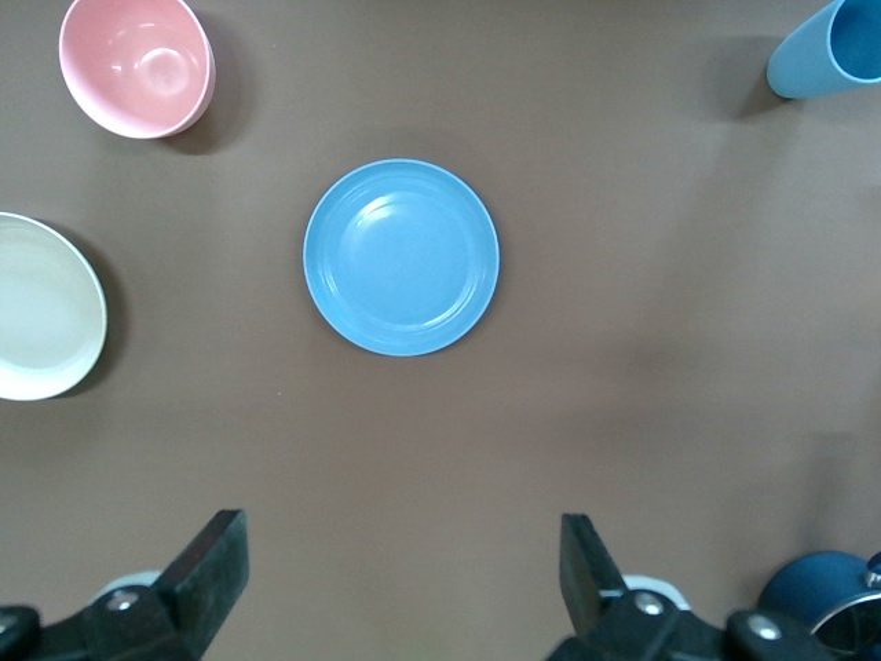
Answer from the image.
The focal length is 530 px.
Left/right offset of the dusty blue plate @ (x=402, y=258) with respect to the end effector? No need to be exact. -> Approximately 3cm left.
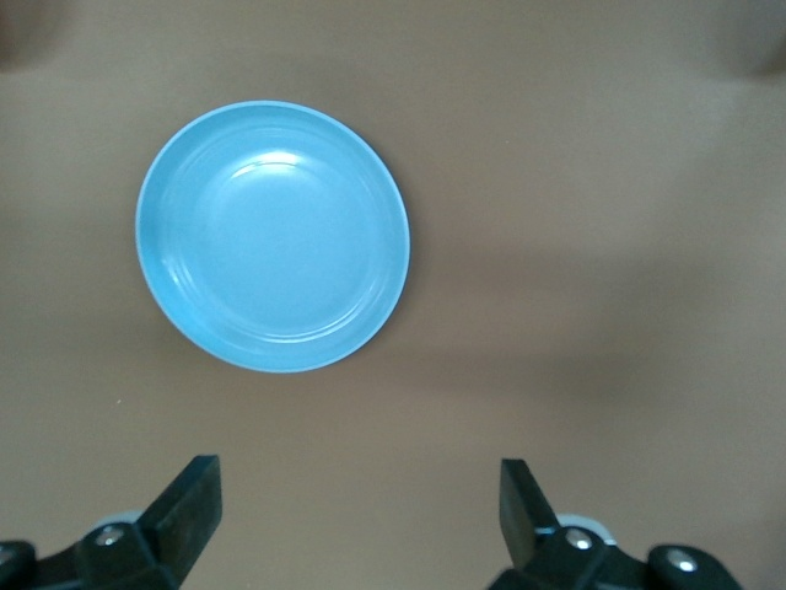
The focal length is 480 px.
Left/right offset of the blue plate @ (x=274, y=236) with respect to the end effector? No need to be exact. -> Approximately 8cm left.
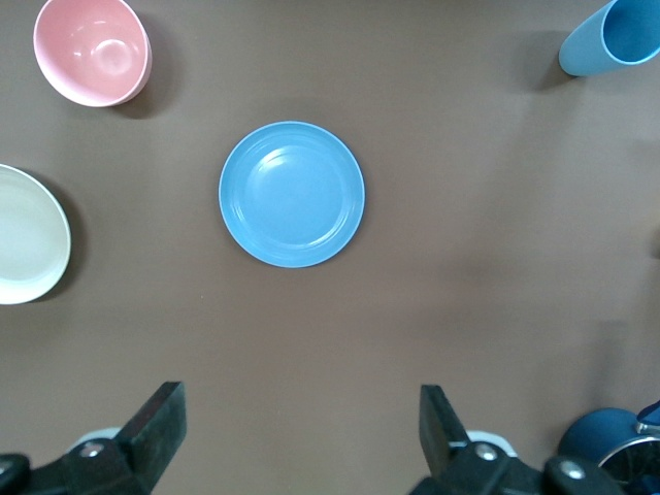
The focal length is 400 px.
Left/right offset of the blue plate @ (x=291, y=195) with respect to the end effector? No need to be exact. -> Approximately 4cm left.
